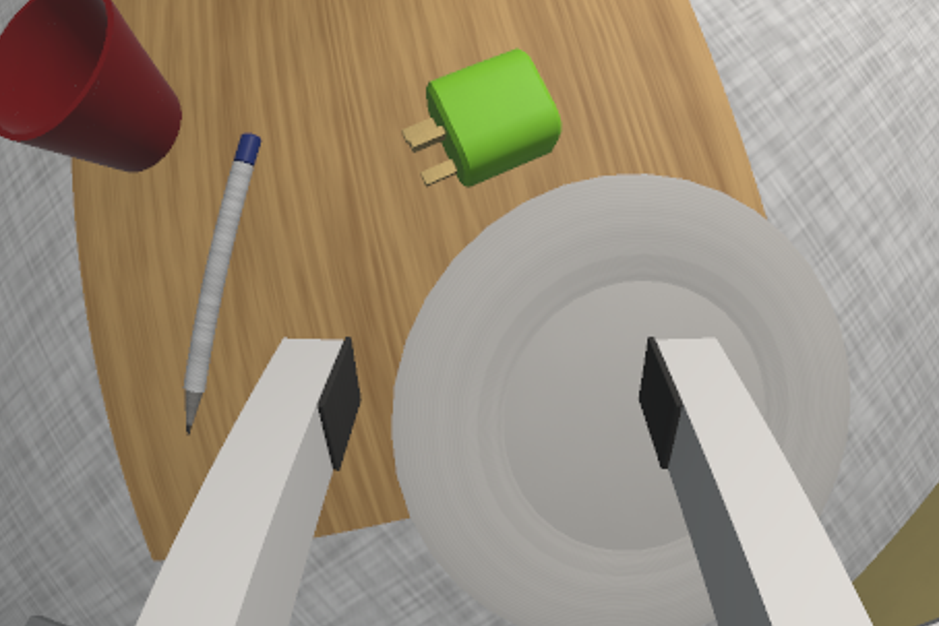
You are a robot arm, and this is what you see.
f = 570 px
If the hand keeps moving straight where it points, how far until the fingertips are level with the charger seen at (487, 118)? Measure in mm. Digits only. 130
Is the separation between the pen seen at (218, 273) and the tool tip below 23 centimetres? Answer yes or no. Yes.
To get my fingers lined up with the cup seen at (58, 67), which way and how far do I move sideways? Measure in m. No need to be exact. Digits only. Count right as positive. -0.21
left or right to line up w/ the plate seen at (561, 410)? right
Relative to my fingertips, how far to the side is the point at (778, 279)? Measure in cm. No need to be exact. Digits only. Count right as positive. +14
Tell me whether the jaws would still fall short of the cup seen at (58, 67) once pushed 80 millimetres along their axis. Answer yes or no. Yes.
